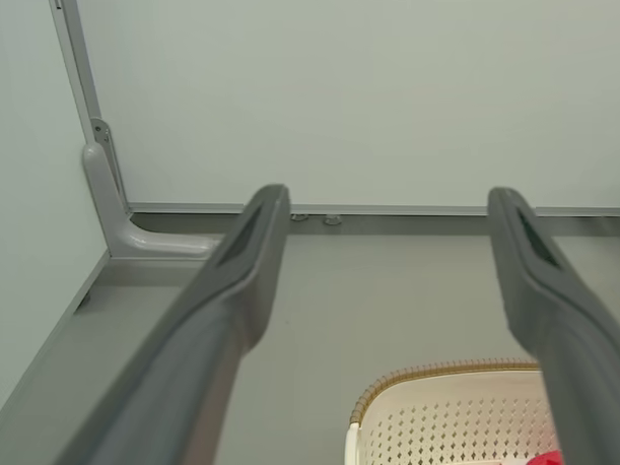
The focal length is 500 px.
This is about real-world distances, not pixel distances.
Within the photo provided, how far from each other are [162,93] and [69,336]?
0.385 m

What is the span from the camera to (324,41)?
726 mm

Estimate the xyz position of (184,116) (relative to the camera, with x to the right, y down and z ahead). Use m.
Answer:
(-0.200, -0.187, 0.812)

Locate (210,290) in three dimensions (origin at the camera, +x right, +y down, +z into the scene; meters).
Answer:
(-0.016, 0.009, 0.084)

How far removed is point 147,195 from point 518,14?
681 millimetres

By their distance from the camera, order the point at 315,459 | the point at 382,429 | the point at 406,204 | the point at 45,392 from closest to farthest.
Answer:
the point at 382,429
the point at 315,459
the point at 45,392
the point at 406,204

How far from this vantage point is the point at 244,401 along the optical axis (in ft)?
2.249

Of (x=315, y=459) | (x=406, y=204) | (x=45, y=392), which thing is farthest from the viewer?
(x=406, y=204)

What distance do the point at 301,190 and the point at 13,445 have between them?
1.710 ft

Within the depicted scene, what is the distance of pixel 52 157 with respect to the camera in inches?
25.38

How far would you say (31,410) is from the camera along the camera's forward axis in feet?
2.272

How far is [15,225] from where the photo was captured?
23.25 inches

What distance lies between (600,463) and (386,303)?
762 mm

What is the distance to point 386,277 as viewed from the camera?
0.860 metres

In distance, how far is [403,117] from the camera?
79.2 centimetres

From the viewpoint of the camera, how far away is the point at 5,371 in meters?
0.592

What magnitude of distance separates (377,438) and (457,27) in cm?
56.5

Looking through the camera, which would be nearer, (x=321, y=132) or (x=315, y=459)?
(x=315, y=459)

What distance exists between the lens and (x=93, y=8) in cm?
71.9

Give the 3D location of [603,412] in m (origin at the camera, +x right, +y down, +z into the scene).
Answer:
(0.038, 0.024, 0.063)

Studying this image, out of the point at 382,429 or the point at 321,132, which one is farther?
the point at 321,132

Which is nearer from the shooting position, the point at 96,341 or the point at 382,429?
the point at 382,429

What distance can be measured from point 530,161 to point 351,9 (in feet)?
1.334
